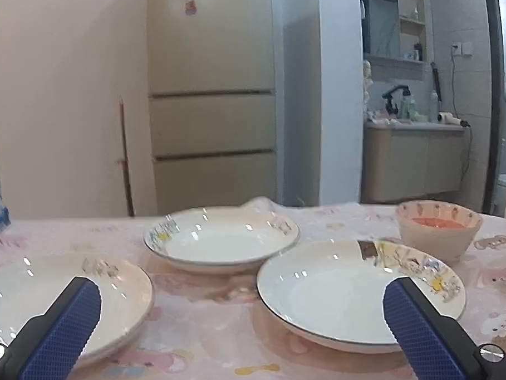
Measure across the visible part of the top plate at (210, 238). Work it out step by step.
Real size ≈ 20.1 cm
Edges: (144, 239), (297, 239)
Apparent size = 297 - 144 = 153 px
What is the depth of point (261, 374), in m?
0.225
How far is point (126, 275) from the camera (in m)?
0.340
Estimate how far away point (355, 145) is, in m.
1.629
